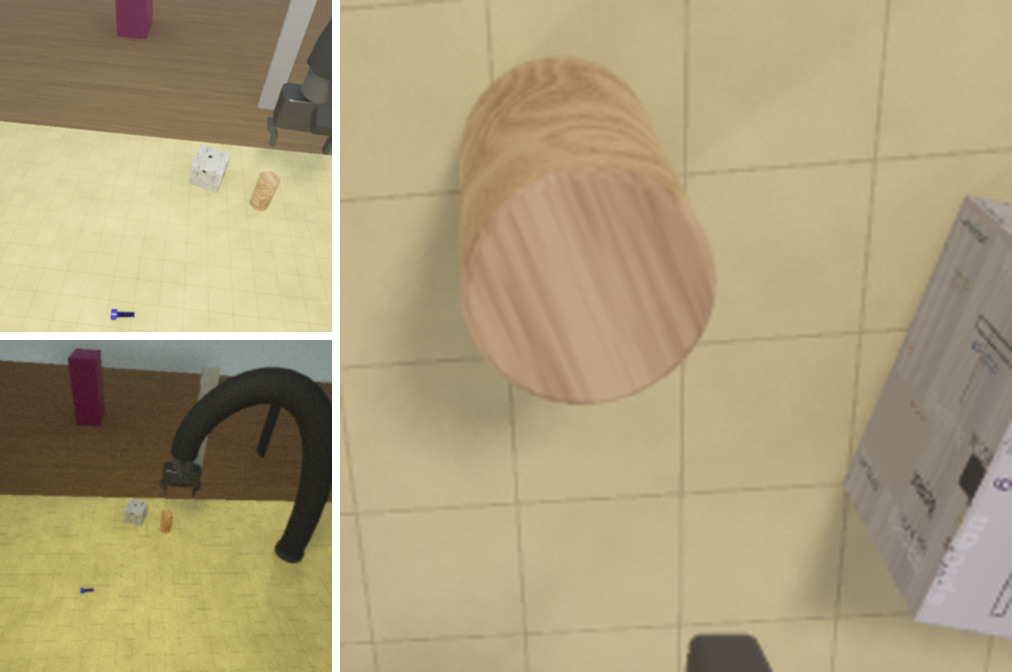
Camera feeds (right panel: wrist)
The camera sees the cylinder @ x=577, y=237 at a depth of 18.7 centimetres.
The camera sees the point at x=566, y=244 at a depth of 18.7 centimetres.
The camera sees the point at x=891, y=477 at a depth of 27.8 centimetres.
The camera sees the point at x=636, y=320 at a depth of 19.4 centimetres.
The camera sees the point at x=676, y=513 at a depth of 29.9 centimetres.
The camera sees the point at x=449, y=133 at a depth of 25.5 centimetres.
